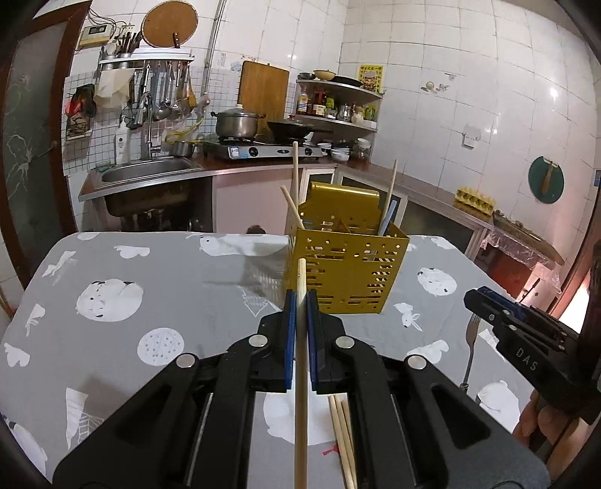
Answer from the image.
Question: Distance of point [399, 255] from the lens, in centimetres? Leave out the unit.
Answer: 29.0

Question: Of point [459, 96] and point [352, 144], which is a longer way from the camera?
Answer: point [352, 144]

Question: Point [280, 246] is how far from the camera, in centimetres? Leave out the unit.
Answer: 44.7

